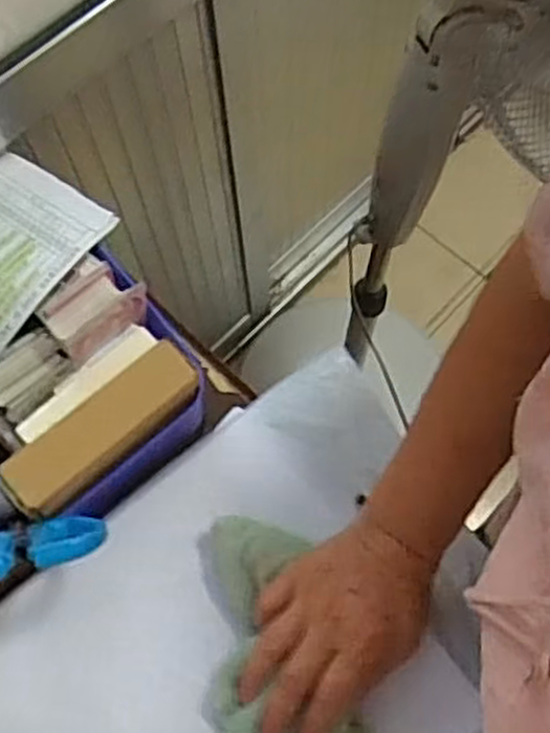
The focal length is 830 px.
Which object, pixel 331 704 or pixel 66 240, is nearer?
pixel 331 704

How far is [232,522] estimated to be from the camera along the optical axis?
59.2 centimetres

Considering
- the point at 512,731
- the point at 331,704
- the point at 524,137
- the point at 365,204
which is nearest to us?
the point at 512,731

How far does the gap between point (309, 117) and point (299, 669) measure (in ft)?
3.676

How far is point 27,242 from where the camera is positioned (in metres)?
0.639

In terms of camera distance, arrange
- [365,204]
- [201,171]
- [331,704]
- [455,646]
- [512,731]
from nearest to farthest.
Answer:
[512,731], [331,704], [455,646], [201,171], [365,204]

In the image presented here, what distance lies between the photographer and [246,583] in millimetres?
580

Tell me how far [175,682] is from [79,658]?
67 millimetres

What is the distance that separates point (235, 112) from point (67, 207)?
0.757m

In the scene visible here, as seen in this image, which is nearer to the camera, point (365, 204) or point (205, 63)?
point (205, 63)

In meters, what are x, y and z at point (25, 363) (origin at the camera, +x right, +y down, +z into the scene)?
(-0.179, -0.003, 0.605)

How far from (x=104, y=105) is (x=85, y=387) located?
0.315 meters

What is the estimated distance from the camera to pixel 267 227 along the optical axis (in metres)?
1.684

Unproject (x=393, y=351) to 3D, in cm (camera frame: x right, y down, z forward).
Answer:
(22.4, -3.2, 157.5)

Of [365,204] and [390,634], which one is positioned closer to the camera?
[390,634]

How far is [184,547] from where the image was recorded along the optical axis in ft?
2.005

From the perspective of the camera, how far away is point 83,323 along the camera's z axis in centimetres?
58.1

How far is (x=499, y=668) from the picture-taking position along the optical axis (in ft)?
1.276

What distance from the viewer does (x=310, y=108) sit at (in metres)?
1.432

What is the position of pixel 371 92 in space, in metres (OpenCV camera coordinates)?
(0.174, -0.496, 1.452)

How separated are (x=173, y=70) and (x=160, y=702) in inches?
22.15

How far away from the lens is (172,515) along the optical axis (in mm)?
615

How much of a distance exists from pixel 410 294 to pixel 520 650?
1.212 meters
